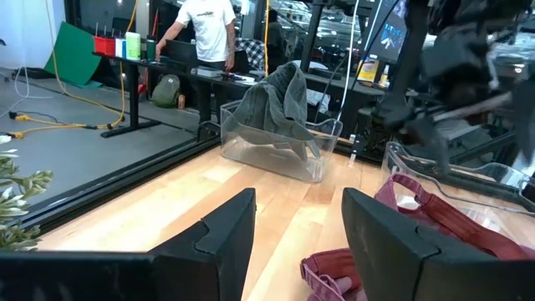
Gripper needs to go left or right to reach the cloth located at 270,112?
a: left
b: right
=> a: left
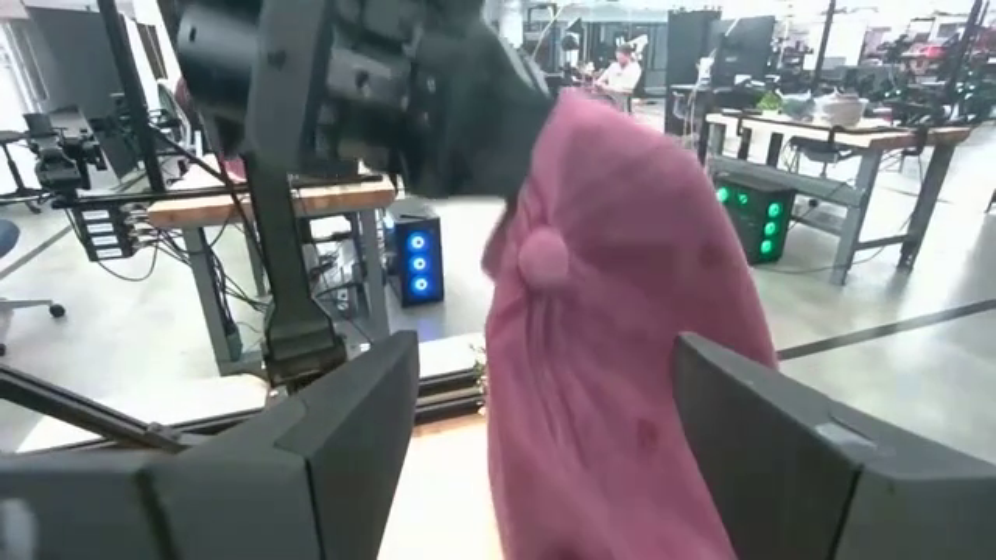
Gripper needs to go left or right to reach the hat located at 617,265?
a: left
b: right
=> b: right
